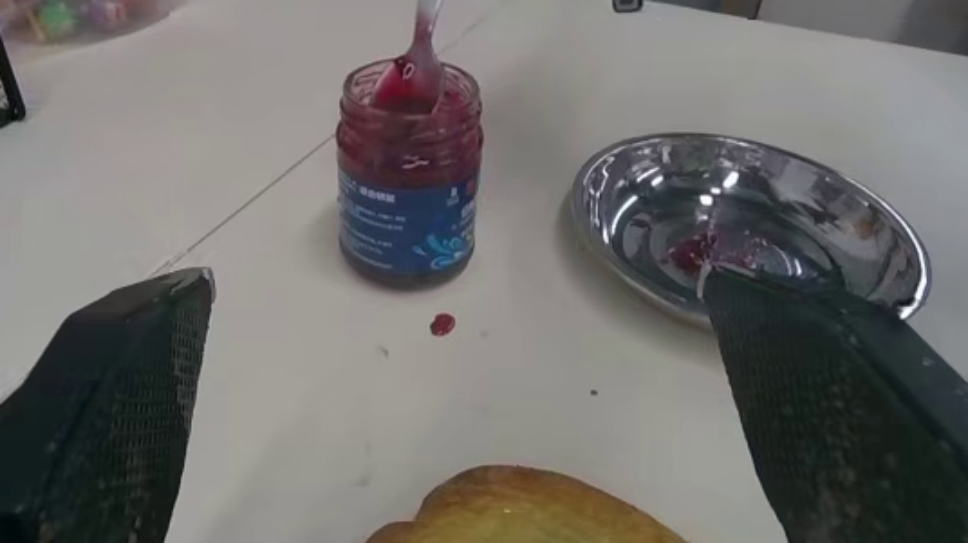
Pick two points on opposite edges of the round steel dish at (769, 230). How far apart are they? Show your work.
Physical size ≈ 14.1 cm
Endpoints: (580, 230), (911, 230)
Apparent size = 911 - 580 = 331 px
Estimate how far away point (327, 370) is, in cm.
26.4
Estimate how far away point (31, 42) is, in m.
0.504
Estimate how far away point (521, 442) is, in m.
0.239
